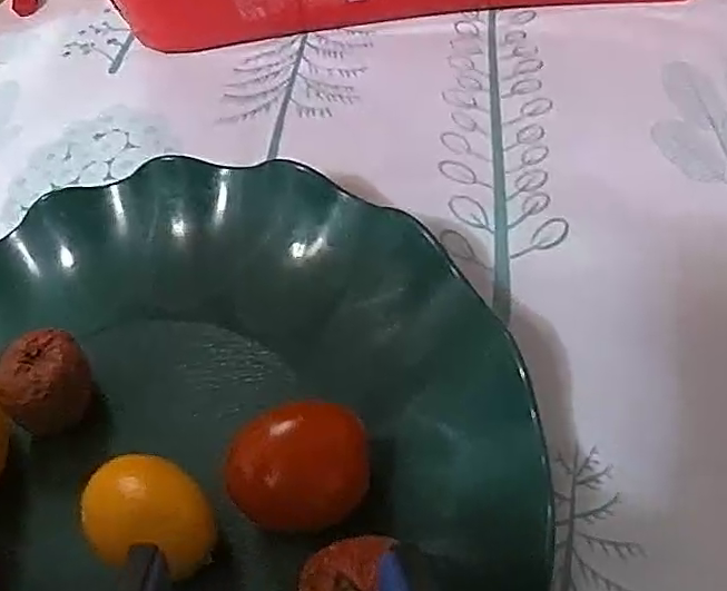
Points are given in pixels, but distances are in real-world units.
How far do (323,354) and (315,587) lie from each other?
0.073 m

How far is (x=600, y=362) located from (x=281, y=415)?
9.4cm

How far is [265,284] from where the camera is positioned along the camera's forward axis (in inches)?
8.31

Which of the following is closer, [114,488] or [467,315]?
[114,488]

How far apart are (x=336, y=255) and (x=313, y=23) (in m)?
0.142

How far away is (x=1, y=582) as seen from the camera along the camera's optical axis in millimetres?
176

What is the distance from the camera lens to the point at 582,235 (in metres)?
0.214

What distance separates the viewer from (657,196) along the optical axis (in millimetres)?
218

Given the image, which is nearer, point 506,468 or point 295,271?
point 506,468

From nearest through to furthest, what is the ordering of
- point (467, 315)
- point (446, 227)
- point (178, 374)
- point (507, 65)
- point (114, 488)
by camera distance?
point (114, 488)
point (467, 315)
point (178, 374)
point (446, 227)
point (507, 65)

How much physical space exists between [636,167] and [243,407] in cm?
15.7

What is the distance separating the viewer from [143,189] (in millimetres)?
225

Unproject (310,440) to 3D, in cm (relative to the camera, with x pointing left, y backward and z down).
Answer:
(1.3, -16.0, 3.5)

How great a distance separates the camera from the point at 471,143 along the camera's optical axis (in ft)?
0.801

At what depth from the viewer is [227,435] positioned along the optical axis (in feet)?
0.625

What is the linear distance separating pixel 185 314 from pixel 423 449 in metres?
0.092

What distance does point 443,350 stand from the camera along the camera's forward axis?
0.178 meters

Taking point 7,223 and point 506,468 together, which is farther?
point 7,223

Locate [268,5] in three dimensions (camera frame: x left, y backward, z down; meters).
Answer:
(0.038, -0.278, -0.129)

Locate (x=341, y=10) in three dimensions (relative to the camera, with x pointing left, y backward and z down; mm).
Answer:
(7, -283, -126)

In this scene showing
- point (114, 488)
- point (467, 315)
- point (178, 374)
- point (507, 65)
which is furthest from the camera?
point (507, 65)

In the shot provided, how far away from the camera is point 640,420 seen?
0.179 meters

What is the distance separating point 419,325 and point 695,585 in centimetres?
10.4
